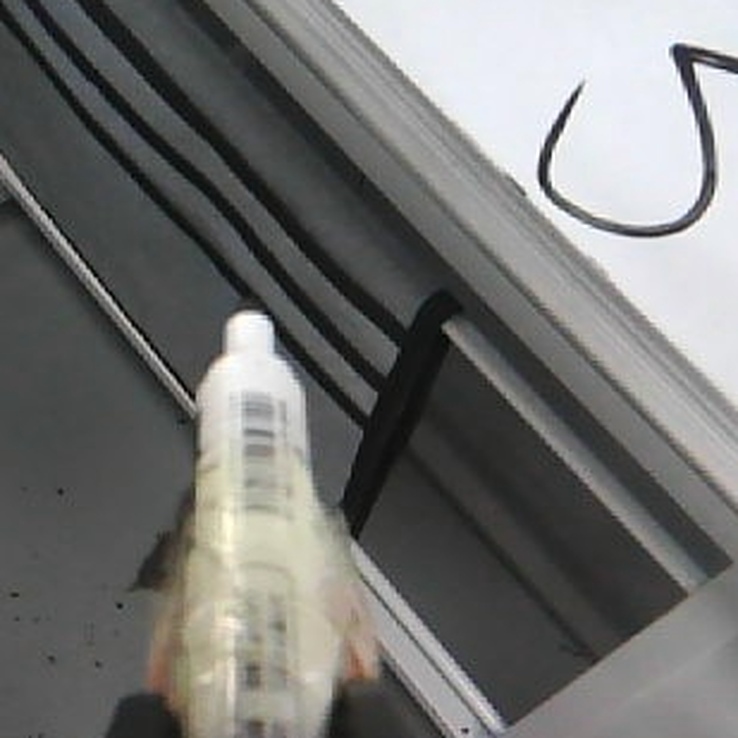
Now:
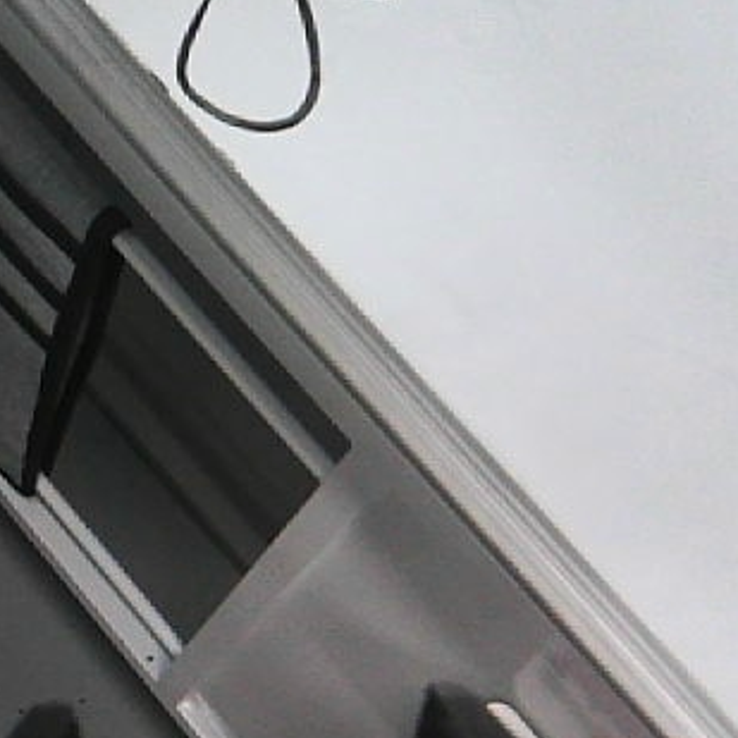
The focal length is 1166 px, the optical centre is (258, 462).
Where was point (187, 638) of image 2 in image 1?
[511, 719]
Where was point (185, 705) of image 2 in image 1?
out of view
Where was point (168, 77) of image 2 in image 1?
[527, 180]
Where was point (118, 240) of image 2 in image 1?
[448, 325]
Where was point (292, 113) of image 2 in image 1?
[680, 216]
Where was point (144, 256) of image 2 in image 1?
[477, 343]
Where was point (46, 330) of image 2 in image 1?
[364, 410]
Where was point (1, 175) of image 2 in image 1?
[321, 258]
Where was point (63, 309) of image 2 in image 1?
[384, 390]
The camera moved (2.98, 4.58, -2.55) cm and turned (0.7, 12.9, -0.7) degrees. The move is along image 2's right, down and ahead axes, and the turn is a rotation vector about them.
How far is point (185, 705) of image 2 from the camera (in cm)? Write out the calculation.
Match in image 1: out of view, so can't triangulate
Depth by eye ≈ 71.2 cm
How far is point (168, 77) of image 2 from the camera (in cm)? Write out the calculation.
Match in image 1: (527, 180)
Lens distortion: small
With the camera's turn undone = (527, 180) rotated by (-0.7, -12.9, 0.7) degrees = (263, 204)
Shift in y = 204 − 77 = 127 px
Pixels from centre = 204 − 462 = -258 px
Depth = (focal length × move down − pixels from centre × move ahead) ÷ shift = (1166 × 4.58 − (-258) × (-2.55)) ÷ 127 = (5340.28 − 657.9) ÷ 127 = 4682.38 ÷ 127 = 36.9 cm
